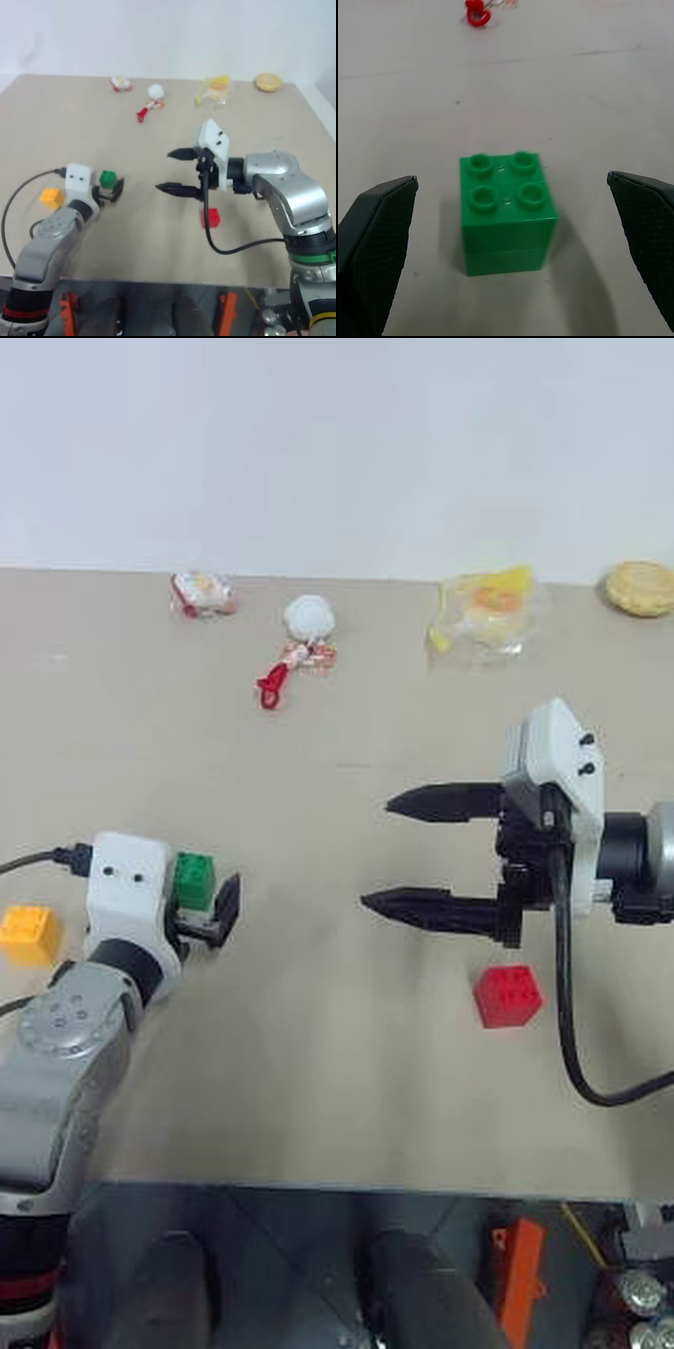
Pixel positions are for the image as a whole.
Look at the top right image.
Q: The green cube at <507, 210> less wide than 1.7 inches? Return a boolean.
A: true
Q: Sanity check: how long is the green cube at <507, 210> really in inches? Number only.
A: 1.9
